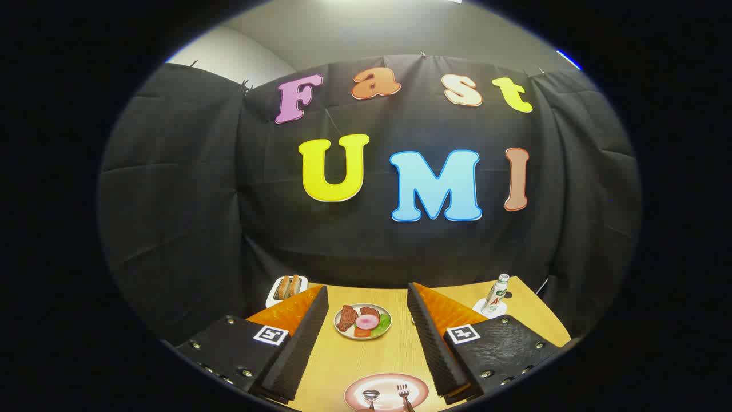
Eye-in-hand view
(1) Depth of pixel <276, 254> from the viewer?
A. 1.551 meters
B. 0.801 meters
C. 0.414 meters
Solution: B.
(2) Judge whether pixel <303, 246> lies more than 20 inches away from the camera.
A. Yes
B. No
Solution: A.
